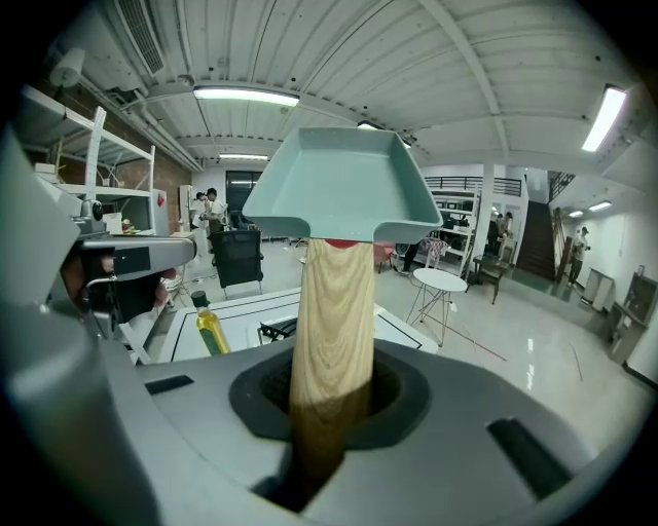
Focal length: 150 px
What is the depth value of the spot at pixel column 215, row 179?
1) 2.04 metres
2) 1.03 metres
3) 4.07 metres
4) 0.52 metres
3

Tell me the distance from the viewpoint to the spot at pixel column 377, row 254.
1) 3.05 metres
2) 4.81 metres
1

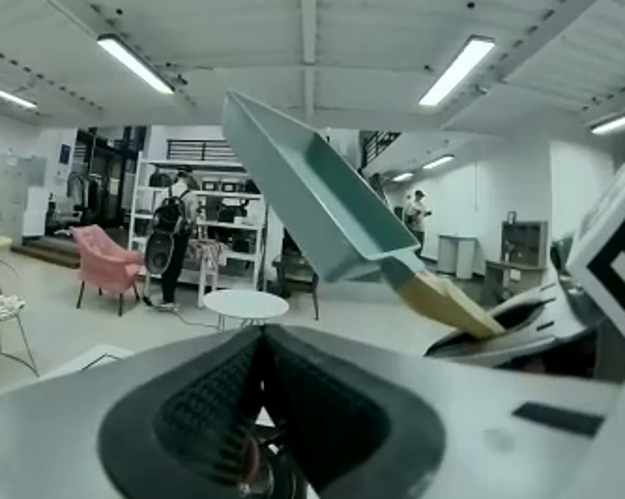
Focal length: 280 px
What is the depth value of the spot at pixel column 210, row 49?
1) 3.48 metres
2) 5.27 metres
3) 2.30 metres
4) 7.98 metres
3

Tell me the distance from the viewpoint to the spot at pixel column 403, row 152.
1) 2.80 metres
2) 0.89 metres
3) 1.58 metres
4) 4.95 metres
4

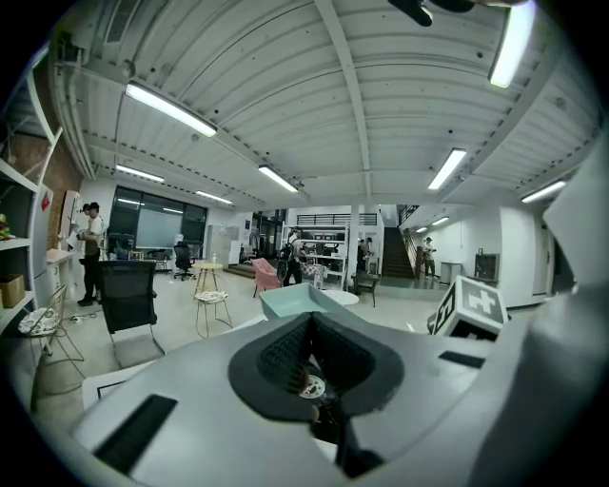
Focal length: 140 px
What is the depth value of the spot at pixel column 387, row 287?
1) 14.21 metres
2) 28.03 metres
3) 3.65 metres
4) 7.20 metres
3

Tell me the distance from the viewpoint to the spot at pixel column 362, row 199.
1) 5.95 metres
2) 13.88 metres
3) 9.08 metres
4) 3.89 metres
4

